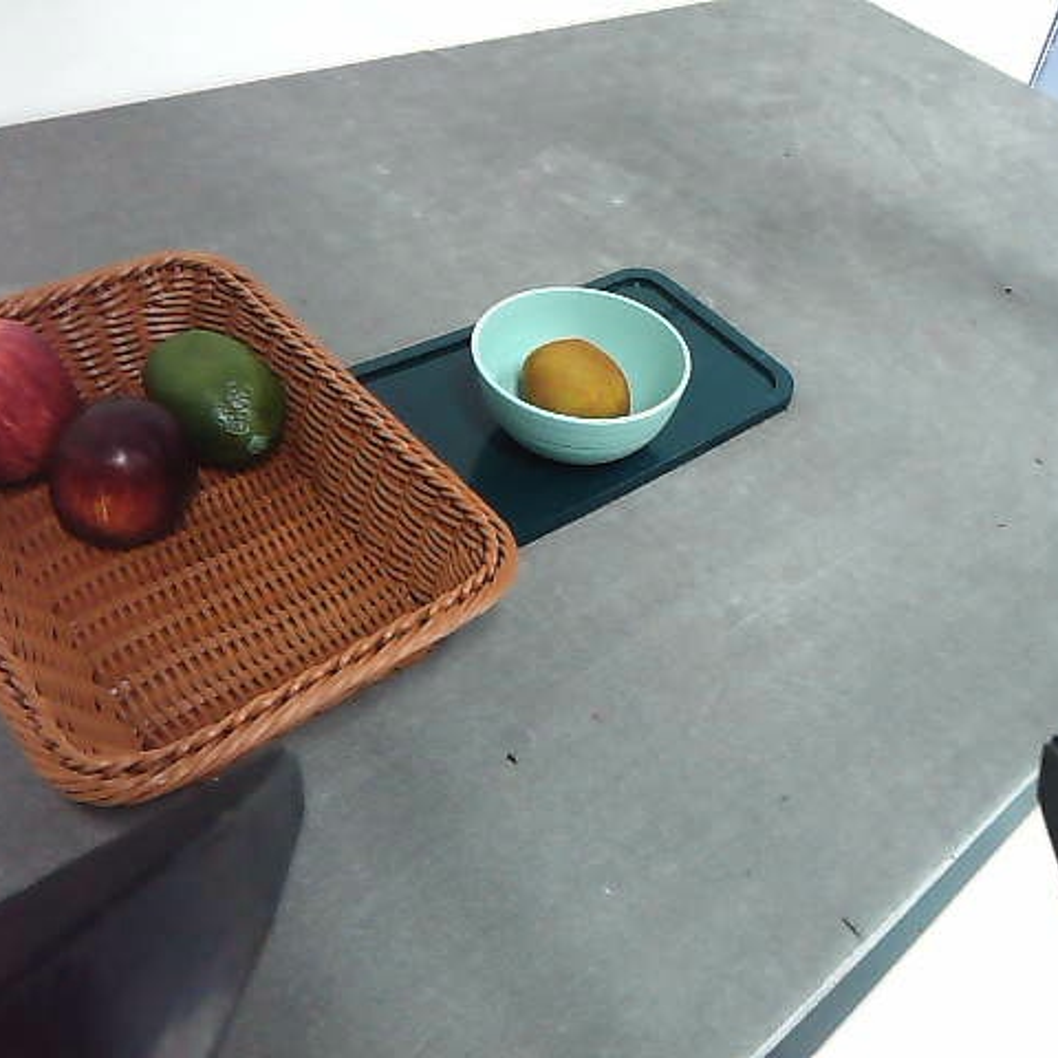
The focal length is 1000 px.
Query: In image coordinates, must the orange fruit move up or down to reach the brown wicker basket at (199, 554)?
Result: down
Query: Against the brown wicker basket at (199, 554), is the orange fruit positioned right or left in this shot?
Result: right
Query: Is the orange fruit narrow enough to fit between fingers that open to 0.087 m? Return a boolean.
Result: true
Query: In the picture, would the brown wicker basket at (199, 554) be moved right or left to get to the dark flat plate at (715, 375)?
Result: right
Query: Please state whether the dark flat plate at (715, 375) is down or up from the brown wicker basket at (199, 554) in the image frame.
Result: up
